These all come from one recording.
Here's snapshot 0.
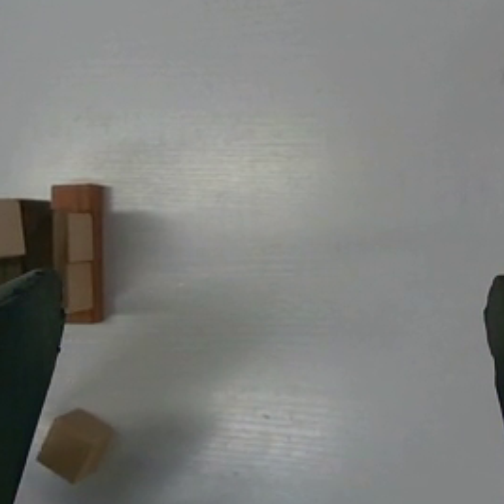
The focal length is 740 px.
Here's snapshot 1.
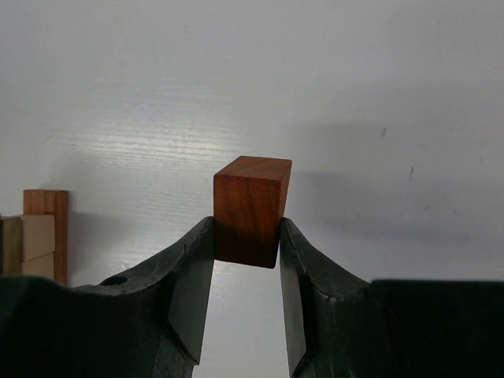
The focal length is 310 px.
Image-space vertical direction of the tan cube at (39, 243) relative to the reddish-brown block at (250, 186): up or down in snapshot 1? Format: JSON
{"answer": "down"}
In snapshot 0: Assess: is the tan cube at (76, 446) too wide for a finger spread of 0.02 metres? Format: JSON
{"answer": true}
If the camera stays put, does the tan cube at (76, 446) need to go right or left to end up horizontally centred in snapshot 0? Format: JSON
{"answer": "right"}
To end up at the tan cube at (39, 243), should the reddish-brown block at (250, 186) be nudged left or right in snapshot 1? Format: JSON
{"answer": "left"}
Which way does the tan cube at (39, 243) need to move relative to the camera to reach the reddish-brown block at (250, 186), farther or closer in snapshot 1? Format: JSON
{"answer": "closer"}
